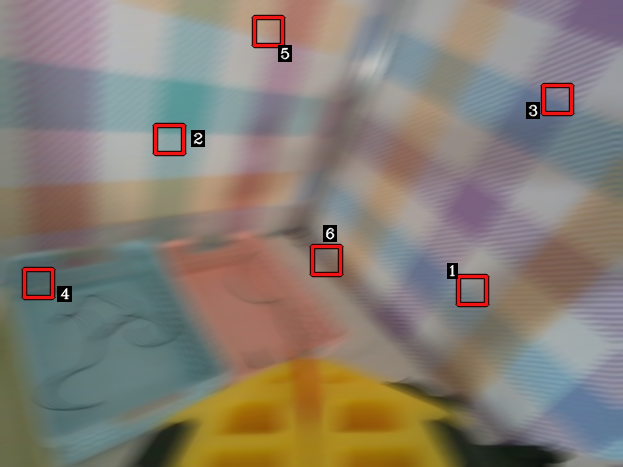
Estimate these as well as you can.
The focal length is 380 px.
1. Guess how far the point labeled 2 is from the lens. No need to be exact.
approx. 63 cm
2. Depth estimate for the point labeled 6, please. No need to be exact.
approx. 100 cm
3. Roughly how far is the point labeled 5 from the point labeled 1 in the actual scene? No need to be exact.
approx. 59 cm
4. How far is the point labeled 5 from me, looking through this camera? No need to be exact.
approx. 62 cm
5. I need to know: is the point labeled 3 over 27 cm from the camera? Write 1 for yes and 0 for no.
1
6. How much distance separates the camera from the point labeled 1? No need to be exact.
approx. 73 cm
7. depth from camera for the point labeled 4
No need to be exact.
approx. 57 cm
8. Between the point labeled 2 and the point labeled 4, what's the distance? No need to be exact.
approx. 30 cm
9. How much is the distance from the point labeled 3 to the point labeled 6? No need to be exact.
approx. 60 cm
